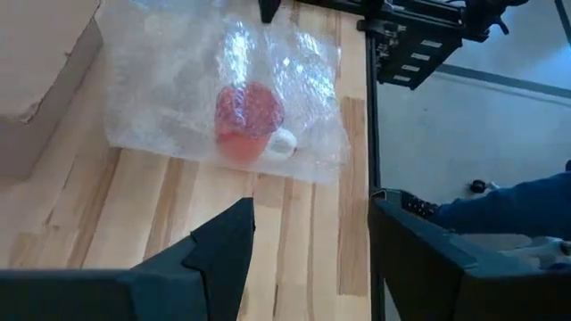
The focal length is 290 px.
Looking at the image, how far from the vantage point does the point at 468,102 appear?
1646 millimetres

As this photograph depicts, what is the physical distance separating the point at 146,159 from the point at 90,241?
0.13 meters

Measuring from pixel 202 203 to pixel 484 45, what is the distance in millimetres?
2153

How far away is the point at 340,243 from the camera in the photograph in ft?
1.41

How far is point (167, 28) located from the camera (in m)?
0.51

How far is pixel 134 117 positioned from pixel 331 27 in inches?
16.11

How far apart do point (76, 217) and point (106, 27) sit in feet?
1.07

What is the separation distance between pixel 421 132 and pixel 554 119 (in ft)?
3.01

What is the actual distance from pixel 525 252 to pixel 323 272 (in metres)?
1.35

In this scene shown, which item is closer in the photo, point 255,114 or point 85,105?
point 255,114

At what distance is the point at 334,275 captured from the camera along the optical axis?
0.41 metres

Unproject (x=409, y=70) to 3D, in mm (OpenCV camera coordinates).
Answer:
(310, -235, 729)

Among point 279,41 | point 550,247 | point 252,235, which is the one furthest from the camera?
point 550,247

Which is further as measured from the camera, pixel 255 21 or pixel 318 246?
pixel 255 21

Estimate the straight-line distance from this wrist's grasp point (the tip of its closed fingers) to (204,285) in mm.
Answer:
58

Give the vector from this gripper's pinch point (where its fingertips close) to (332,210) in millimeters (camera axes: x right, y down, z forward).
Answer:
(58, 54, 336)

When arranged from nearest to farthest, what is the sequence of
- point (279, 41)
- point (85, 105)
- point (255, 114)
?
point (255, 114)
point (85, 105)
point (279, 41)

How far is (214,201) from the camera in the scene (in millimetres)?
420

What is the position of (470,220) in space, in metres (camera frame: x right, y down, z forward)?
(0.671, 0.210, 1.051)

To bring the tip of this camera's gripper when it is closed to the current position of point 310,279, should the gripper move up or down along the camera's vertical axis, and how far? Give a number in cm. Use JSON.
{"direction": "down", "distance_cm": 14.4}

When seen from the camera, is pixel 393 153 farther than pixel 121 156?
Yes

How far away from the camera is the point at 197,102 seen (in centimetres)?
47.2

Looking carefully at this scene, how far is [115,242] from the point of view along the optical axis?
379mm

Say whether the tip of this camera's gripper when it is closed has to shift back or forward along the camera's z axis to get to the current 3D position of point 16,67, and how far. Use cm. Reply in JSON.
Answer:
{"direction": "forward", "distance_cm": 8.7}

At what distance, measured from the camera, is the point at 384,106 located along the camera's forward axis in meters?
1.53

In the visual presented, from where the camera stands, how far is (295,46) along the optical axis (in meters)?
0.55

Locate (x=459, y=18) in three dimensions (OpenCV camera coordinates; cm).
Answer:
(37.6, -31.9, 62.8)
